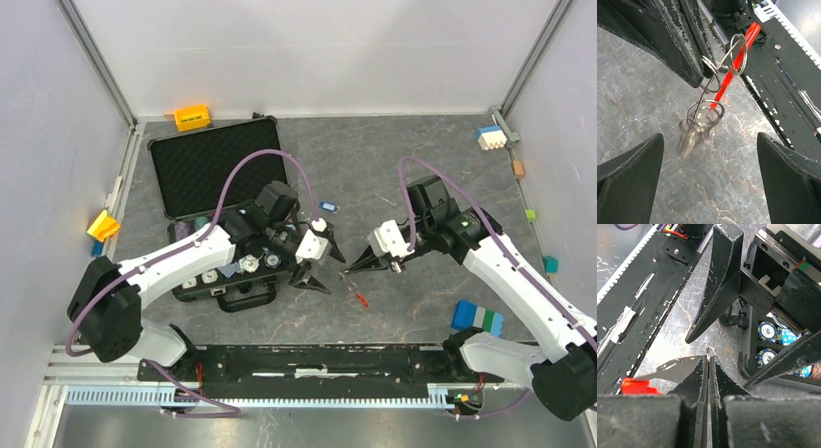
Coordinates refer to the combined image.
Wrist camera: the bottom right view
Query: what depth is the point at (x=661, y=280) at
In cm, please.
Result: 42.4 centimeters
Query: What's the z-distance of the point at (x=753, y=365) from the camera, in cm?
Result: 34.5 centimeters
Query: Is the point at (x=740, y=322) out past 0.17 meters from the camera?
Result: yes
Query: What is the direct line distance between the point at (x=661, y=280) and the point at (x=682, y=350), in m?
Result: 0.157 meters
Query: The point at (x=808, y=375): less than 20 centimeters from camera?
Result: no
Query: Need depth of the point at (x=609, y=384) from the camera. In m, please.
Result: 0.331 meters
